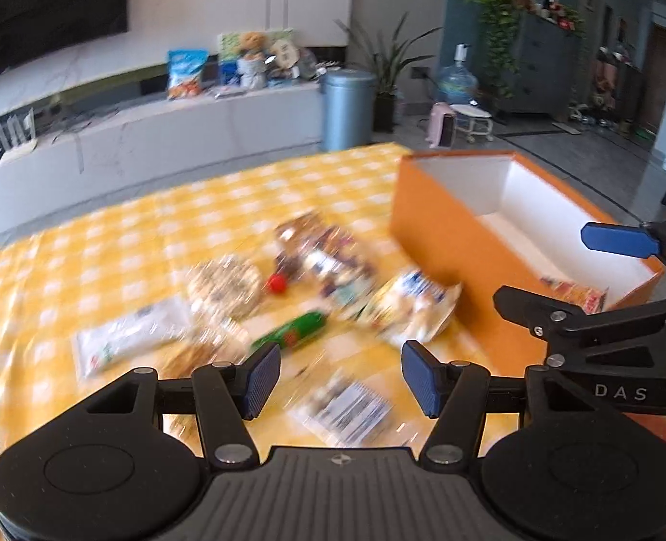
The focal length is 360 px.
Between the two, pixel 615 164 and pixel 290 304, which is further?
pixel 615 164

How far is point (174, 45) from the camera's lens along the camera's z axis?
1326mm

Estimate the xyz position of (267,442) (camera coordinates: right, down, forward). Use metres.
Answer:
(-0.052, 0.136, 0.259)

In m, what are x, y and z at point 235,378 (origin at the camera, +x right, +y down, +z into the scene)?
(-0.030, 0.034, 0.106)

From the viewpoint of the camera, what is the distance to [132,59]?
126.1cm

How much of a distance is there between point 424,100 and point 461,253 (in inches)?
91.49

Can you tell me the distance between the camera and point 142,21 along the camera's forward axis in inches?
45.88

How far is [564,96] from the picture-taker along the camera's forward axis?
260.4cm

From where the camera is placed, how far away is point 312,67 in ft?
5.468

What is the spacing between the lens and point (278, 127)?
1.618 meters

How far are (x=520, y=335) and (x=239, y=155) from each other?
5.187 ft

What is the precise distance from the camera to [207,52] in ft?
4.627

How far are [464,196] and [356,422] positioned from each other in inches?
14.41

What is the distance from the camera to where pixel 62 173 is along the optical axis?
1.170m

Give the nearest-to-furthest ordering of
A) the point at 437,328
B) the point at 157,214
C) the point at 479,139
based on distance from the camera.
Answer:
the point at 437,328 → the point at 157,214 → the point at 479,139

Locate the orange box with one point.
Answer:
(440, 240)

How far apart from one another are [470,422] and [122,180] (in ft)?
5.458

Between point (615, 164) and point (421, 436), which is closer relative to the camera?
point (421, 436)
